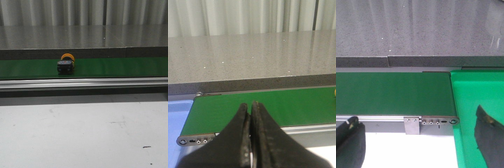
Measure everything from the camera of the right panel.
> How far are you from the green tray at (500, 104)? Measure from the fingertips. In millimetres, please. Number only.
428
